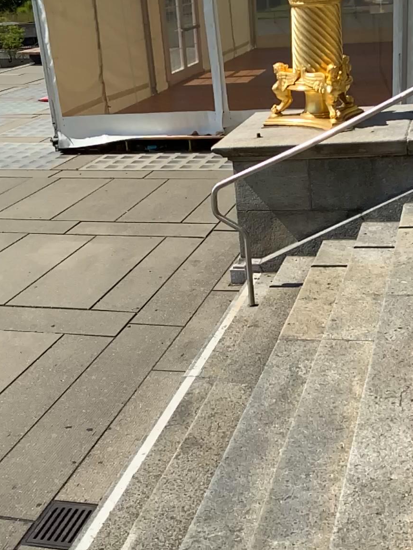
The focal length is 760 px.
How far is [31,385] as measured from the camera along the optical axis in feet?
15.9

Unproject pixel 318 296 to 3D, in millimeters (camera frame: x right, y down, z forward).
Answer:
(718, 137, 4848)

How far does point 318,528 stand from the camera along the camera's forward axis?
2.59 metres

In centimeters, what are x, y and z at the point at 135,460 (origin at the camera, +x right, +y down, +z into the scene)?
(-34, 91, 378)

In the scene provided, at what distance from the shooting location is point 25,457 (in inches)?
164

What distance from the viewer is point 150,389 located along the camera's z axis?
14.9 ft

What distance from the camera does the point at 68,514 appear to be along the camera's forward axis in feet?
12.0

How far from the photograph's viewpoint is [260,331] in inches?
185

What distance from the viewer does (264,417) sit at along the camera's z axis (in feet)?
11.9

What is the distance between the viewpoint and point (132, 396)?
14.9ft

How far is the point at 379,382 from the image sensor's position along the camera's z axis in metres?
3.28

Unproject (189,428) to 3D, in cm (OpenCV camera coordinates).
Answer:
(-8, 78, 387)
